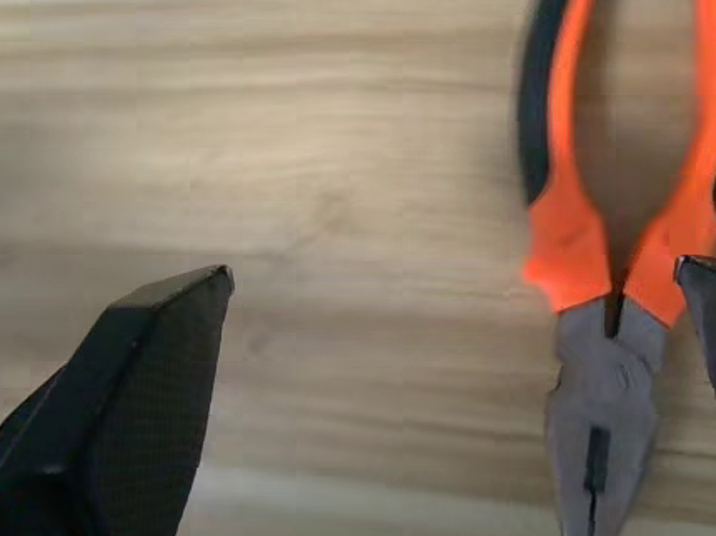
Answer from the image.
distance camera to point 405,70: 17.4 cm.
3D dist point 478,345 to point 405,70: 7.5 cm.
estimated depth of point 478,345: 16.8 cm.
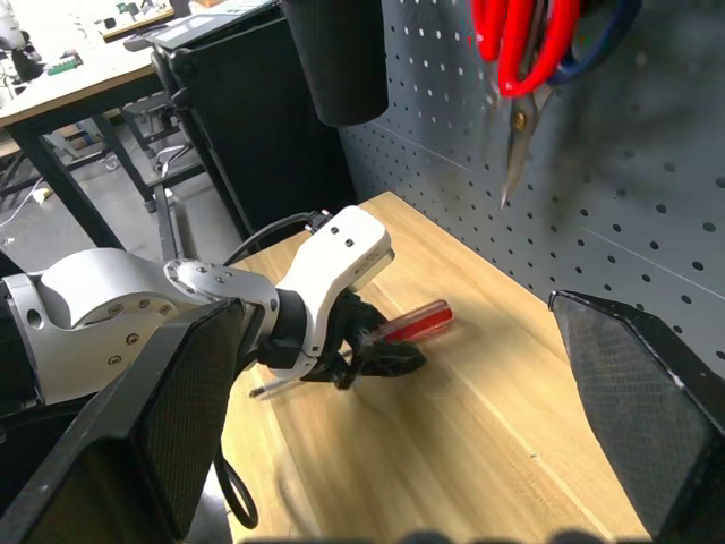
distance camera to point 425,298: 42.3 cm.
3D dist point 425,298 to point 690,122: 25.6 cm.
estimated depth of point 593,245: 29.5 cm.
